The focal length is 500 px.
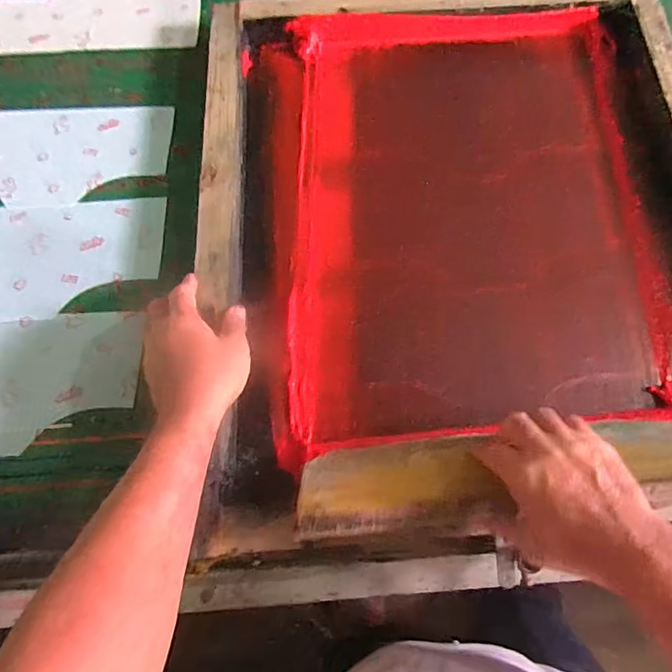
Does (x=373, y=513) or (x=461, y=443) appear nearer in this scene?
(x=373, y=513)

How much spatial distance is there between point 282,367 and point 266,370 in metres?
0.018

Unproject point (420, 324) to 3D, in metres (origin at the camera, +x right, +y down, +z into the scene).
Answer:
(0.101, -0.013, 0.570)

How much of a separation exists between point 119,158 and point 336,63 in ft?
1.082

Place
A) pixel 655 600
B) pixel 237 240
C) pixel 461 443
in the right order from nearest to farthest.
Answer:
pixel 655 600, pixel 461 443, pixel 237 240

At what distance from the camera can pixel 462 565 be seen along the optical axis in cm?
49.1

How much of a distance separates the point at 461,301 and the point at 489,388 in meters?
0.109

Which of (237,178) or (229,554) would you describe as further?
(237,178)

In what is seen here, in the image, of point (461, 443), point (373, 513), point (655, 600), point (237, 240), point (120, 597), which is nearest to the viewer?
point (655, 600)

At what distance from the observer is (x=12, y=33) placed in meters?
0.804

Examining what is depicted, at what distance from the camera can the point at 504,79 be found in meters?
0.675

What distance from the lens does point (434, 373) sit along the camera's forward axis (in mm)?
550

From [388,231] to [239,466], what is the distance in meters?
0.320

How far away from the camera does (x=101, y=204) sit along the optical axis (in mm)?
675

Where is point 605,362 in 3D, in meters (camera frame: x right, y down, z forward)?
(0.304, 0.030, 0.526)

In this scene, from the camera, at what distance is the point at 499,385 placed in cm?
53.4

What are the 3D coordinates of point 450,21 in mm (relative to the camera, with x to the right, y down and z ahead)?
(170, -461, 689)

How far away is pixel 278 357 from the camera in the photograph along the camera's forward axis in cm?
56.9

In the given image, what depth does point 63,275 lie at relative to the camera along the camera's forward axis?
0.646 metres

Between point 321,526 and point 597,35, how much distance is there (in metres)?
0.752

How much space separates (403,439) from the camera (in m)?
0.514

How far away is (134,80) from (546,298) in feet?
2.159

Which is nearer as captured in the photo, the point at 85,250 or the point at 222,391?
the point at 222,391
